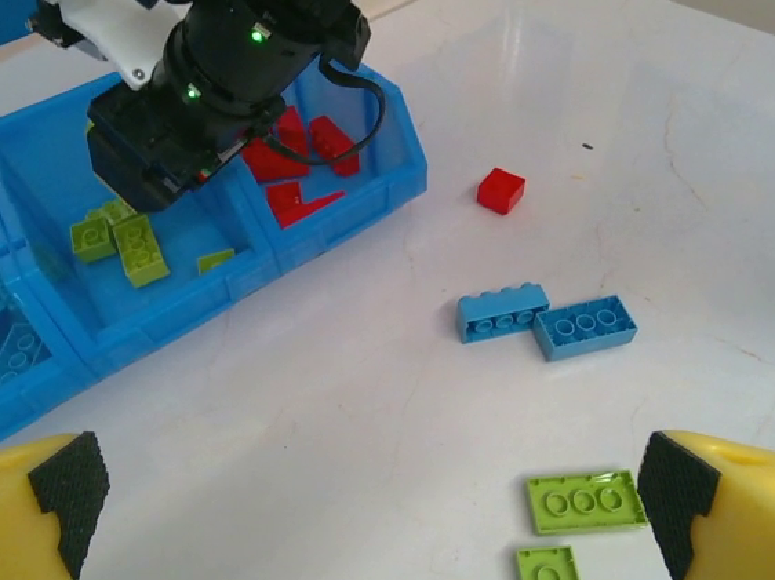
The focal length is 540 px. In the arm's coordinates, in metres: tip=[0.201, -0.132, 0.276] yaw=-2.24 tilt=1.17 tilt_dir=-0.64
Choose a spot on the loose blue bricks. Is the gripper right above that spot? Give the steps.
Loose blue bricks: at (545, 323)
Spot straight below the gripper: below the picture
Error right in the picture ≈ 0.114 m
Error up in the picture ≈ 0.192 m
Picture right, in the arm's axes = (cos(yaw), sin(yaw)) = (cos(-2.24), sin(-2.24)) = (-0.620, -0.784)
Picture up, in the arm's axes = (-sin(yaw), cos(yaw)) = (0.784, -0.620)
Move = error right × picture right + error up × picture up = 0.114 × (-0.620, -0.784) + 0.192 × (0.784, -0.620) = (0.080, -0.208) m
Goal = tip + move = (0.201, -0.132) + (0.080, -0.208) = (0.281, -0.340) m
Distance to move = √(0.080² + (-0.208)²) = 0.223 m
Lined up (within 0.02 m)? 0.223 ≥ 0.02, so no
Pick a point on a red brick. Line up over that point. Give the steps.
Red brick: at (501, 189)
Spot straight below the gripper: below the picture
Error right in the picture ≈ 0.103 m
Error up in the picture ≈ 0.328 m
Picture right, in the arm's axes = (cos(yaw), sin(yaw)) = (cos(-2.24), sin(-2.24)) = (-0.620, -0.784)
Picture up, in the arm's axes = (-sin(yaw), cos(yaw)) = (0.784, -0.620)
Move = error right × picture right + error up × picture up = 0.103 × (-0.620, -0.784) + 0.328 × (0.784, -0.620) = (0.193, -0.284) m
Goal = tip + move = (0.201, -0.132) + (0.193, -0.284) = (0.394, -0.416) m
Distance to move = √(0.193² + (-0.284)²) = 0.343 m
Already lined up (within 0.02 m)? 0.343 ≥ 0.02, so no
